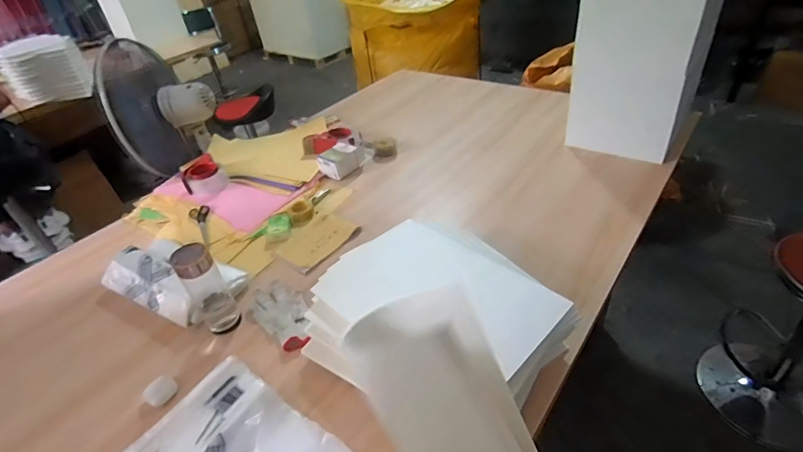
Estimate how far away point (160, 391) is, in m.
0.729
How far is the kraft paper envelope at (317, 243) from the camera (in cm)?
102.3
